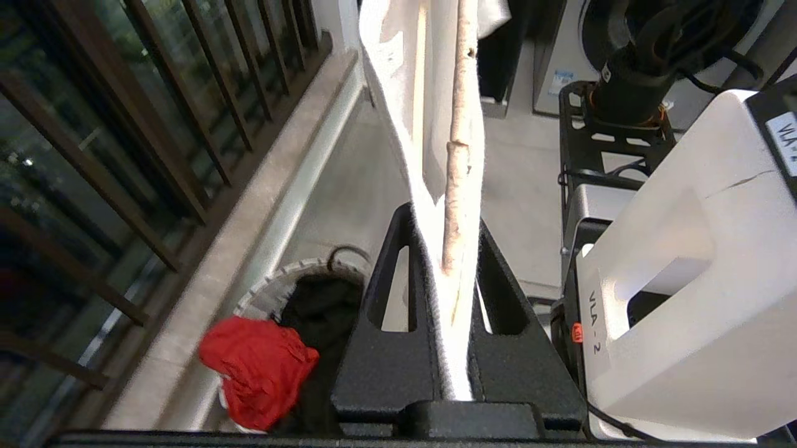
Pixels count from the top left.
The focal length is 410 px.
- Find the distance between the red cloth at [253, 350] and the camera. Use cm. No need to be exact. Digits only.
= 70
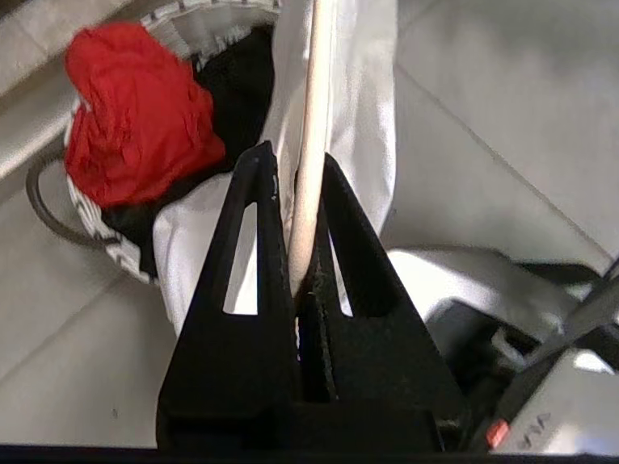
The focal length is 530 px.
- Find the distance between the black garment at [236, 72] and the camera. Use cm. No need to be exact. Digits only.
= 65
